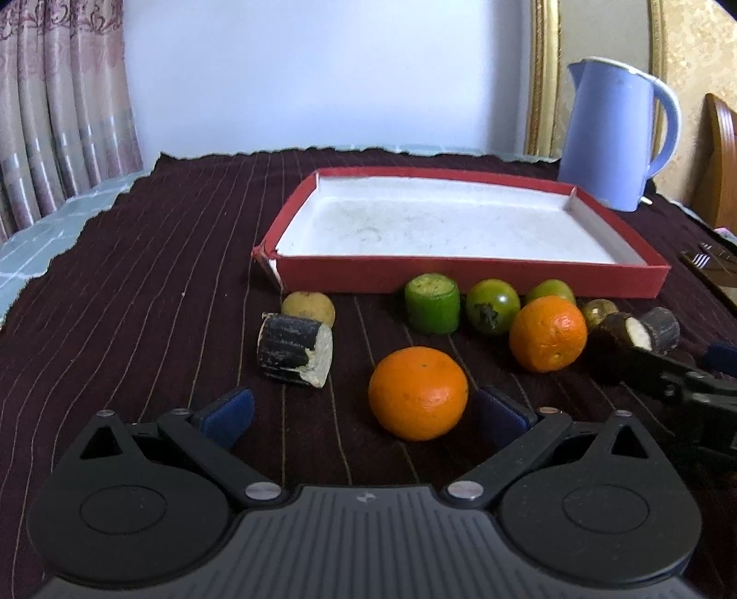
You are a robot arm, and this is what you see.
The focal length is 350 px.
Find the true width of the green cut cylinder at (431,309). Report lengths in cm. around 3.2 cm
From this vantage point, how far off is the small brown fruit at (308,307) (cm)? around 18.9 cm
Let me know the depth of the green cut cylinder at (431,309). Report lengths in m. around 0.194 m
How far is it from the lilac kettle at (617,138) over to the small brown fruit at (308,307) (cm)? around 50.5 cm
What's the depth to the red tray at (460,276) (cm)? around 21.1 cm
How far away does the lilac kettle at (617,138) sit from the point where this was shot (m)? around 0.364 m
